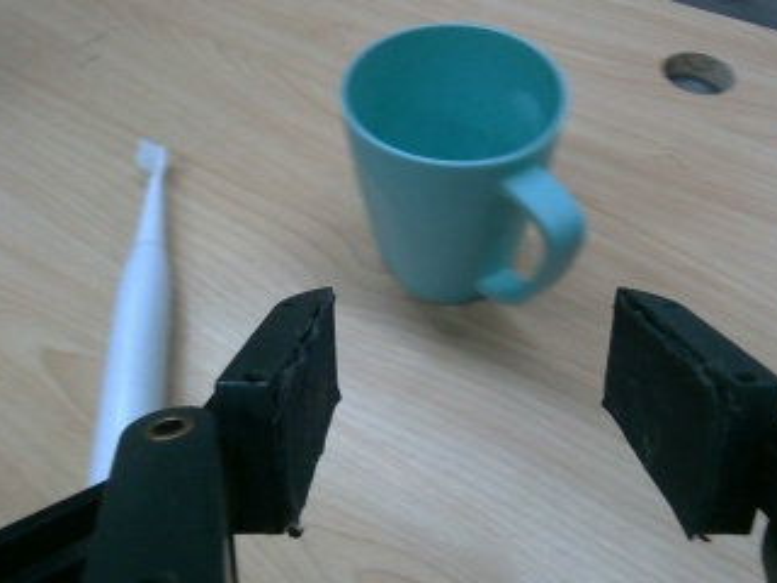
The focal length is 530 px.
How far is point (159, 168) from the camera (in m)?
0.296
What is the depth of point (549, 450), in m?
0.221
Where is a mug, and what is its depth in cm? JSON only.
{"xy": [452, 91], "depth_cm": 24.1}
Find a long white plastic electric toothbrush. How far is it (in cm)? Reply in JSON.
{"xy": [139, 343], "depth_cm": 22.8}
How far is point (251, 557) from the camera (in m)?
0.199
